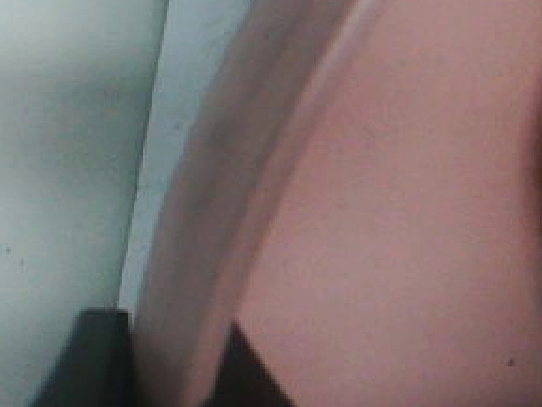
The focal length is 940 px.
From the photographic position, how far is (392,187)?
0.129 metres

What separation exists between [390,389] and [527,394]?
0.093 feet

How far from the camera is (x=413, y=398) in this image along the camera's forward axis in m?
0.143

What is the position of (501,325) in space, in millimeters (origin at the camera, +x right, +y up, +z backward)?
(34, -18, -149)

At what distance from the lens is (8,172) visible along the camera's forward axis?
204 mm

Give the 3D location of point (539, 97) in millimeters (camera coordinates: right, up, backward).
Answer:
(38, 15, -140)

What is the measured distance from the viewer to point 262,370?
0.100 m

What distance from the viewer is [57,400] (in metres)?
0.091

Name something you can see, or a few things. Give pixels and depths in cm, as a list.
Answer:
- pink plate [375,242]: 13.0 cm

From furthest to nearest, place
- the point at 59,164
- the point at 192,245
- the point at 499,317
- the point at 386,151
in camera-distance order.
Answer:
the point at 59,164
the point at 499,317
the point at 386,151
the point at 192,245

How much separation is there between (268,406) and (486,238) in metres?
0.061

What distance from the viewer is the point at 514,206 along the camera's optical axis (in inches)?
5.67

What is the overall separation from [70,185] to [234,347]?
119 mm

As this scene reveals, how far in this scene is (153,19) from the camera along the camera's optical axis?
21.5 cm

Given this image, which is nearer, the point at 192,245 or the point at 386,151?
the point at 192,245

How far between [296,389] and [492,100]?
0.048m

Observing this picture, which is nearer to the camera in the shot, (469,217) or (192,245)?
(192,245)

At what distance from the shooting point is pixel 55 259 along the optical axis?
0.712ft
